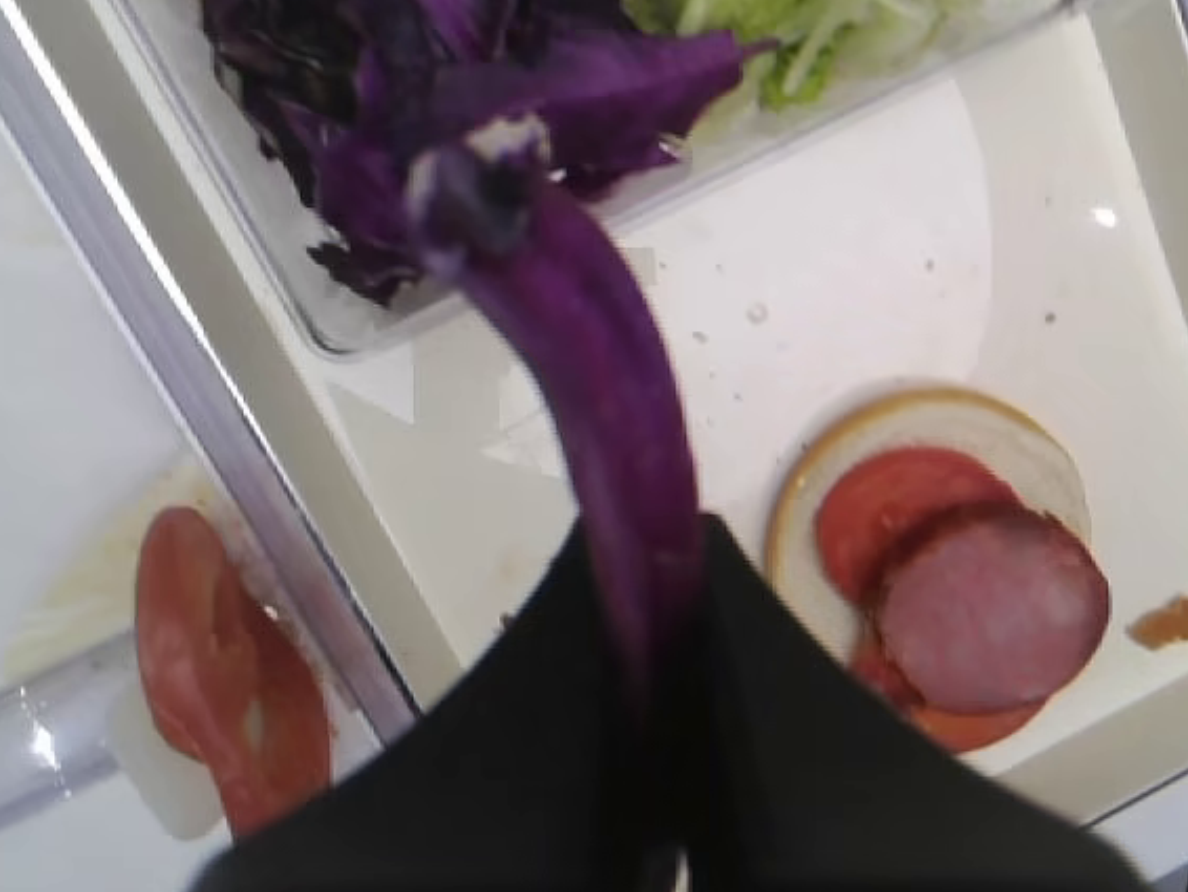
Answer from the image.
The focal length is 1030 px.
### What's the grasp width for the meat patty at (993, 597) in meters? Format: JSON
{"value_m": 0.058}

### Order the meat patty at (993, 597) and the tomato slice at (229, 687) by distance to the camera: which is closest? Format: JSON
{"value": "tomato slice"}

